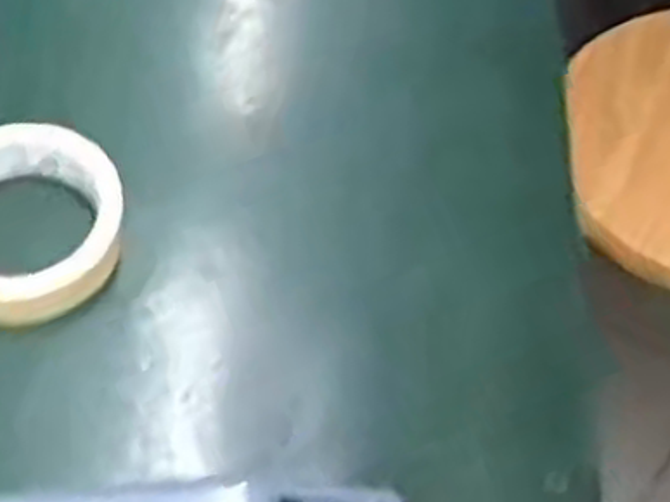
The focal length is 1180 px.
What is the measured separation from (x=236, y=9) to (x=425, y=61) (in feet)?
0.374

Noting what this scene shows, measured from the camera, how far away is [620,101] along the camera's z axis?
1.067m

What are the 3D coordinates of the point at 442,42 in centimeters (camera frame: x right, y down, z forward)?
(5.2, -10.4, 60.2)

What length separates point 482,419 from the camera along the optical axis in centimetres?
53.4

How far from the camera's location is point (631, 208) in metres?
1.101

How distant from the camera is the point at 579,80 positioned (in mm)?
1115

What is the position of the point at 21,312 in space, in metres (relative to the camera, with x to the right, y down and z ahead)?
(-0.144, 0.028, 0.528)

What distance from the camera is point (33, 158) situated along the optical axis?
0.564 meters

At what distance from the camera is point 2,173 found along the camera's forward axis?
56.2 cm

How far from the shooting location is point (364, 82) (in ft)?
1.991

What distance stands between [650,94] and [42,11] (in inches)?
22.94

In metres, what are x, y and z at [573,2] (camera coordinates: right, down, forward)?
(0.208, -0.218, 1.078)

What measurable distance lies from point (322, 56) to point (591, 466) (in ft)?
0.820

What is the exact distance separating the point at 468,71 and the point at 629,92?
494 mm

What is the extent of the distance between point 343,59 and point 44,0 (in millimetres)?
179

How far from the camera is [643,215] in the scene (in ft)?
3.580

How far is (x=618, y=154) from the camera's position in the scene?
3.571ft
